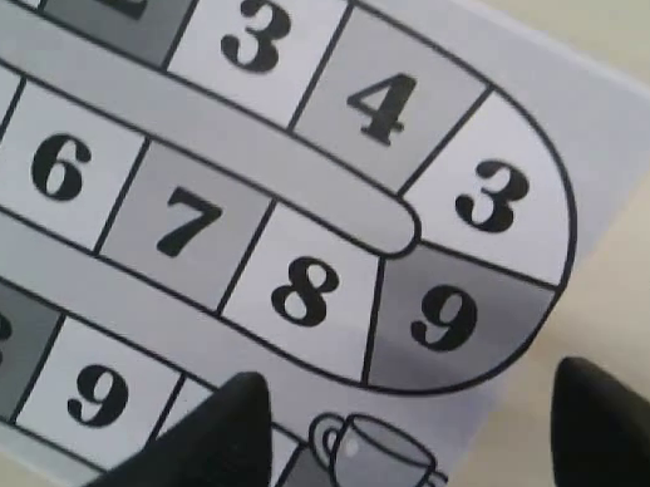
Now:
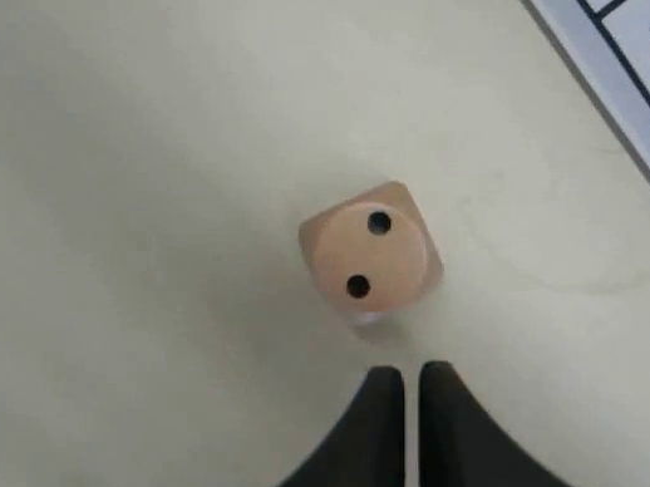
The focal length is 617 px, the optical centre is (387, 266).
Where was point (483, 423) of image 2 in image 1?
on the gripper
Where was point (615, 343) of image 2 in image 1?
out of view
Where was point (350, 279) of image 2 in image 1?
out of view
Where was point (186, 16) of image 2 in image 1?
out of view
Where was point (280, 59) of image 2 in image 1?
out of view
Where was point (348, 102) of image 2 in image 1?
out of view
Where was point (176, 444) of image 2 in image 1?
out of view
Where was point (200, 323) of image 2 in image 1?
out of view
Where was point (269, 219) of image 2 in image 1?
out of view
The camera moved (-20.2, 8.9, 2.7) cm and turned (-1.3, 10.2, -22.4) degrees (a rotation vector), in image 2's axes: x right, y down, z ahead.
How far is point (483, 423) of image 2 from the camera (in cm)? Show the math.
Same point in image 1: it moves with the camera, so can't triangulate
Depth by eye: about 9.1 cm
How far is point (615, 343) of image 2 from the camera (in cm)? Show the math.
Same point in image 1: out of view, so can't triangulate
Depth by eye: about 17.8 cm
